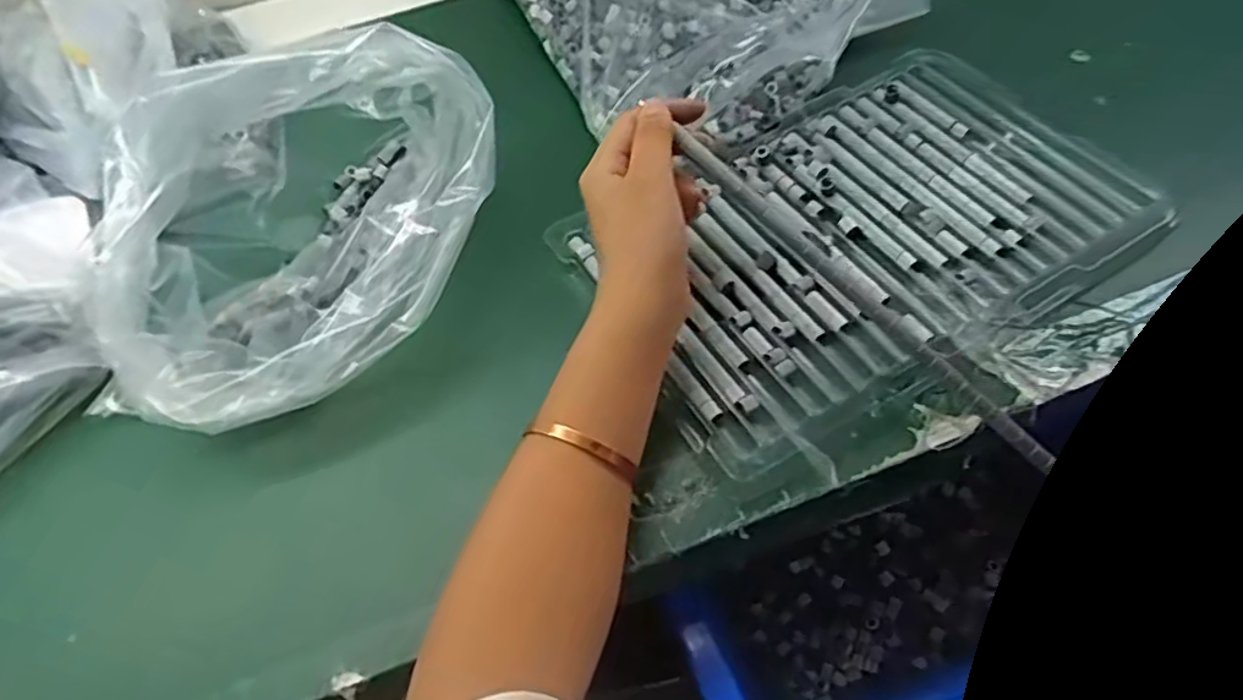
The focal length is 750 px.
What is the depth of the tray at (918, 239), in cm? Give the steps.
Opposite edges: (695, 227), (1174, 227)
Physical size ~ 28.1 cm
Apparent size = 1174 - 695 = 479 px
Depth = focal length * physical size / apparent size = 750 * 28.1 / 479 = 44.0 cm
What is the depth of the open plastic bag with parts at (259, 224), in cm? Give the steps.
Opposite edges: (102, 185), (493, 185)
Physical size ~ 20.2 cm
Apparent size = 493 - 102 = 391 px
Depth = focal length * physical size / apparent size = 750 * 20.2 / 391 = 38.7 cm
